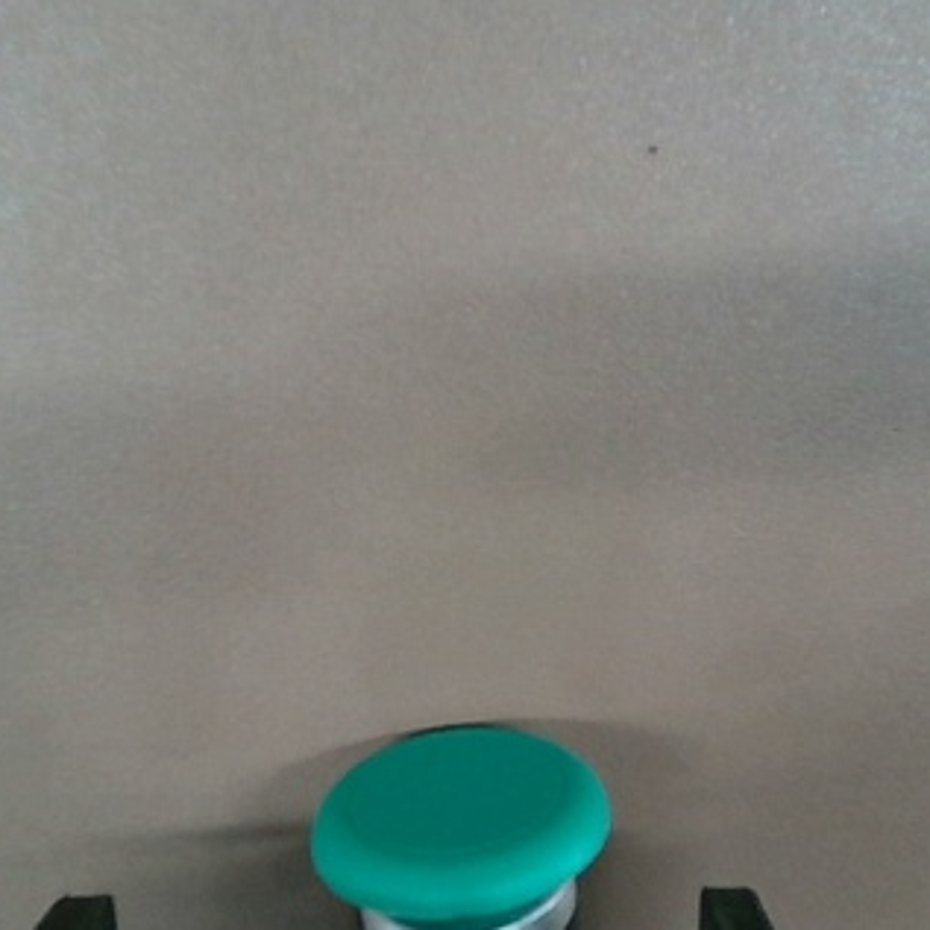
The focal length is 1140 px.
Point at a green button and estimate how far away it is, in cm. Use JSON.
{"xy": [453, 825], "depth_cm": 14.6}
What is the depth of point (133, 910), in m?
0.17
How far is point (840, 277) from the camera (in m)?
0.15
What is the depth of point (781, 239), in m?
0.15
